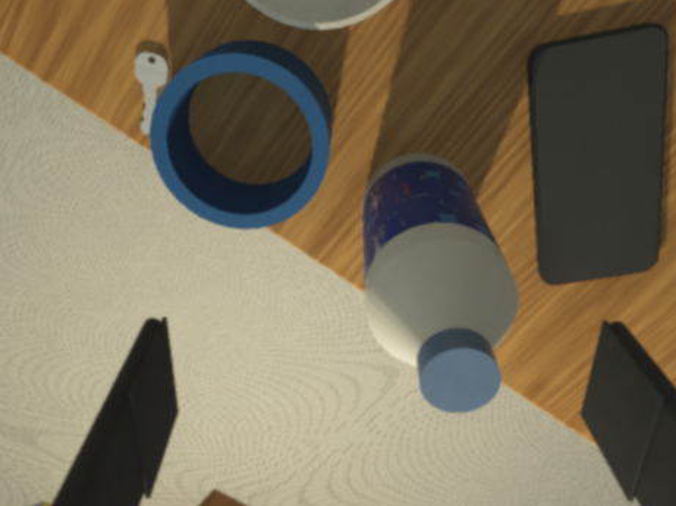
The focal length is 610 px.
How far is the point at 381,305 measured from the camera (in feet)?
0.86

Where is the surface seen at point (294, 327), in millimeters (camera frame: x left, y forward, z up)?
(87, 1199, -148)

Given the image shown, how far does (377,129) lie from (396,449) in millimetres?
1104

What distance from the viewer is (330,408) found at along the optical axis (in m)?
1.29

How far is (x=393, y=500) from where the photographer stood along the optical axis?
55.37 inches

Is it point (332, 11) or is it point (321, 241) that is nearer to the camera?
point (332, 11)

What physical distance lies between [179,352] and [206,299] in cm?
14.2

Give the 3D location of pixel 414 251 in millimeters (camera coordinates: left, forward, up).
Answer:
(-32, 257, 1)

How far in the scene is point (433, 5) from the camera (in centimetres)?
32.7

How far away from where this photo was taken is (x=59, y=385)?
127.6 cm

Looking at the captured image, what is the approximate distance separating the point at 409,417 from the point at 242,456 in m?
0.39

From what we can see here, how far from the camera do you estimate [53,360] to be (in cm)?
124.7

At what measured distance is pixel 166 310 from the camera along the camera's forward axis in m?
1.19

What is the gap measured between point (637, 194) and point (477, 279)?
0.568 feet

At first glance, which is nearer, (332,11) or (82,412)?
(332,11)

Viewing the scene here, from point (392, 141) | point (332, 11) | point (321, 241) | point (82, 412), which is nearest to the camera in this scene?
point (332, 11)

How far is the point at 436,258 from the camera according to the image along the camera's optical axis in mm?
252
